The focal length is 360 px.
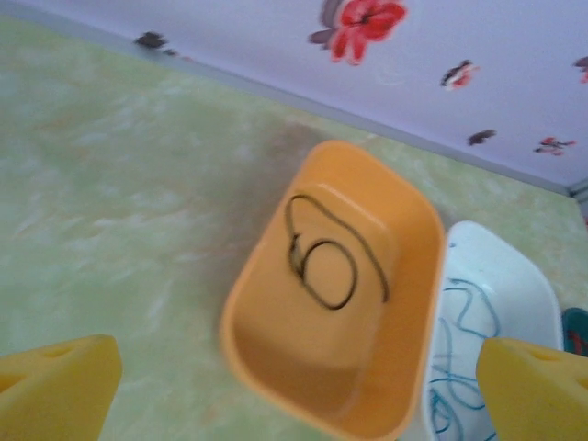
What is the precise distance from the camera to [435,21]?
388 mm

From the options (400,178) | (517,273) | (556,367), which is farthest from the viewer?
(517,273)

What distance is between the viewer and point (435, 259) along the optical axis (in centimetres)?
34.8

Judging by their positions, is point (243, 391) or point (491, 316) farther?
point (491, 316)

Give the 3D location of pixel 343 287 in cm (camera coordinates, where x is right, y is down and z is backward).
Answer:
(4.9, 6.6, -35.8)

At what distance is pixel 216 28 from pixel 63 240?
0.871ft

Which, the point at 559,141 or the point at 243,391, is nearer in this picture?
the point at 243,391

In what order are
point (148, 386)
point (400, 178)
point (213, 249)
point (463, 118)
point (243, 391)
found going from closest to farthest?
1. point (148, 386)
2. point (243, 391)
3. point (213, 249)
4. point (400, 178)
5. point (463, 118)

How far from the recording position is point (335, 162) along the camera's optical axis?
36.5 cm

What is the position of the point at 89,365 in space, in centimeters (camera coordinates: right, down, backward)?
(-4.7, 3.3, -8.2)

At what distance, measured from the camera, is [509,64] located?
441mm

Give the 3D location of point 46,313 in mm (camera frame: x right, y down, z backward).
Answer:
(-171, 65, -246)

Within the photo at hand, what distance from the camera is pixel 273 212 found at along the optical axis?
0.36m

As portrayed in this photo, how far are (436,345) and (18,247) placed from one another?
0.39 m

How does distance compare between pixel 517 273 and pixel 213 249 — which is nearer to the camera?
pixel 213 249

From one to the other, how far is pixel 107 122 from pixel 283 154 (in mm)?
174

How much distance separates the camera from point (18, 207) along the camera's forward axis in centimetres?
26.6

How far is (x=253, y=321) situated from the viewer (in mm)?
303

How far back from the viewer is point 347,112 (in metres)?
0.50

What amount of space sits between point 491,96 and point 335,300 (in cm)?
36.4

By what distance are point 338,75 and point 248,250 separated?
0.26 m

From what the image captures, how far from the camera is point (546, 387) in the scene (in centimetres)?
6.6

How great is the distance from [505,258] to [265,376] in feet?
1.01
